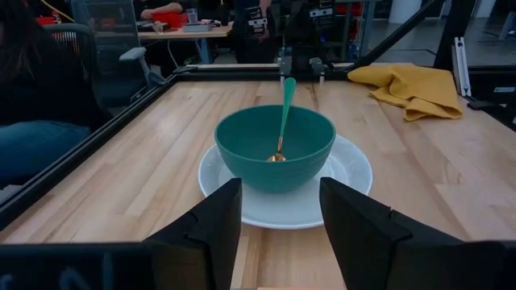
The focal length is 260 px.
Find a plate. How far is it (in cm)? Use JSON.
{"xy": [285, 210], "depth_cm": 30.7}
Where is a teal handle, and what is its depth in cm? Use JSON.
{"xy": [289, 84], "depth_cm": 38.2}
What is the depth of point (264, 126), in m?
0.388
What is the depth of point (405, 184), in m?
0.347
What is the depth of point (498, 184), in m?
0.344
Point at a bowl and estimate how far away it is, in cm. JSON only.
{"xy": [247, 129], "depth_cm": 37.8}
